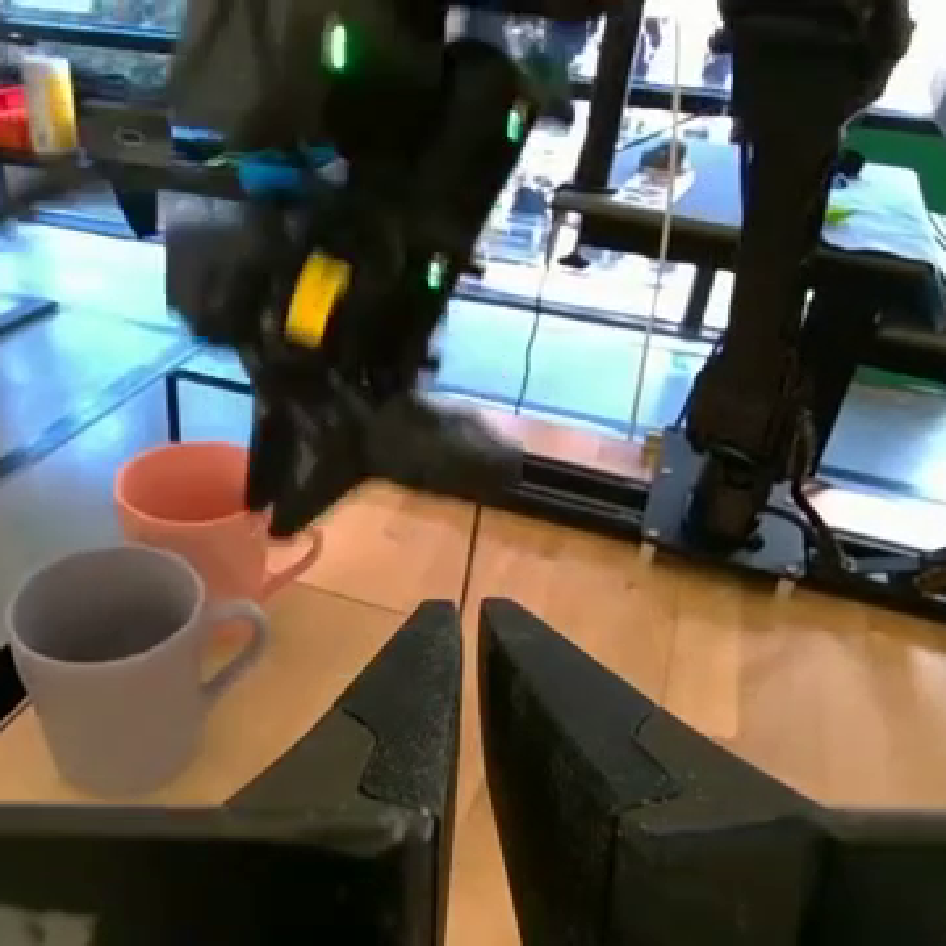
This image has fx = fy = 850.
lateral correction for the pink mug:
Left
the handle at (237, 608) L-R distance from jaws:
Left 98 millimeters
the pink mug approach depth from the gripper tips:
387 millimeters
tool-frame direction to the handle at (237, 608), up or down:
Down
